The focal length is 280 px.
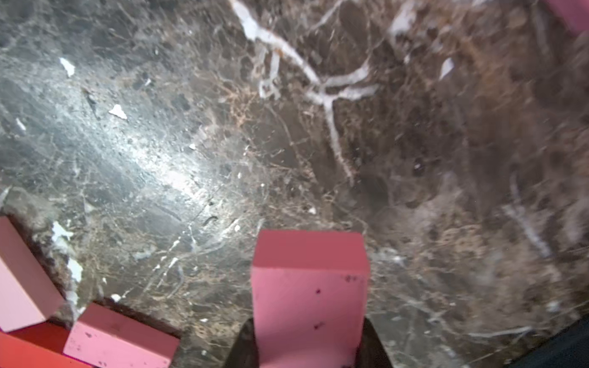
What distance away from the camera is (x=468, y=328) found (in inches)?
7.69

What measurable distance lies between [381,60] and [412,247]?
0.103 m

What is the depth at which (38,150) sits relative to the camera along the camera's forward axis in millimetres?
152

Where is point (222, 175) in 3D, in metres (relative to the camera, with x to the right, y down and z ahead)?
(-0.039, -0.004, 0.157)

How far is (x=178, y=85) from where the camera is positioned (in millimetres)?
140

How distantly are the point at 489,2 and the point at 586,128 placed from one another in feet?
0.277

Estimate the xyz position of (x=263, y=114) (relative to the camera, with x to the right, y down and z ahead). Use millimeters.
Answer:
(-16, -33, 144)

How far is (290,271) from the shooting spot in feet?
0.226

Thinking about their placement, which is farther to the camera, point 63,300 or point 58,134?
point 63,300

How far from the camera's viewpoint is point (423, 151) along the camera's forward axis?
0.493 ft

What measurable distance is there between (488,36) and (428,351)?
190 millimetres

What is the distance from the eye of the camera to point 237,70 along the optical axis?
0.137 metres

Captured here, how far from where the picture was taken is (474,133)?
14.6 cm

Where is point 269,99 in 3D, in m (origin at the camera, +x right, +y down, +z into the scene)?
(-0.012, -0.039, 0.142)

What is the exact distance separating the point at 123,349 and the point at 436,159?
0.213 meters

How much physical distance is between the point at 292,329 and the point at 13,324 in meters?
0.196

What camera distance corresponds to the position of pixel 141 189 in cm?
16.0

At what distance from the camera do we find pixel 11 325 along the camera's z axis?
0.176 meters

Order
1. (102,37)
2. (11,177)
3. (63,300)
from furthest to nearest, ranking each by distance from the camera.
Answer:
(63,300) → (11,177) → (102,37)

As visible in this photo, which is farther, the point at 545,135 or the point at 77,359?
the point at 77,359

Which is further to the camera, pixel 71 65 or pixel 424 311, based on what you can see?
pixel 424 311

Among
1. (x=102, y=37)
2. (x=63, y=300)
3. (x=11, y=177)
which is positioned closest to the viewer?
(x=102, y=37)

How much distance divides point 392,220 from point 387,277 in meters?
0.038
